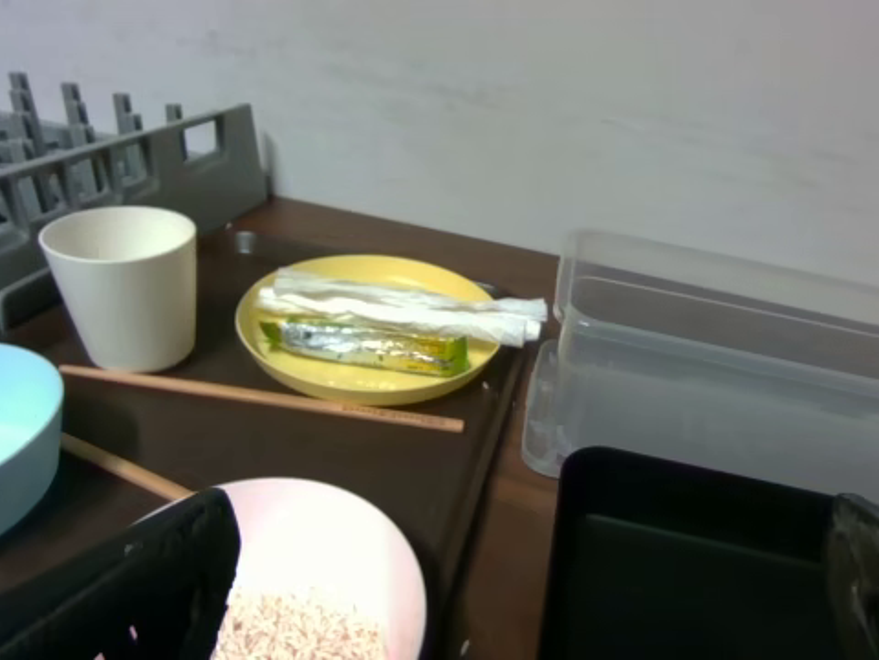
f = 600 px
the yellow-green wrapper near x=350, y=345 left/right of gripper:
Left
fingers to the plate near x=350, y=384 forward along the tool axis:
256 mm
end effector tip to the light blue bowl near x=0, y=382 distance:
320 mm
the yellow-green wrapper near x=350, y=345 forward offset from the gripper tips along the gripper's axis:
267 mm
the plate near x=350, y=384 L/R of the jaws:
Left
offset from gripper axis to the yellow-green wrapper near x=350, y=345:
111 mm to the left / 97 mm down
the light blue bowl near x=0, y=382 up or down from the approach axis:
Down
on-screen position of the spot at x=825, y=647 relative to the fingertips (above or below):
Below
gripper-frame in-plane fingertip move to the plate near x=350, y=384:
111 mm to the left / 118 mm down
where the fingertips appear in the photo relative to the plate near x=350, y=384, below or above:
Below
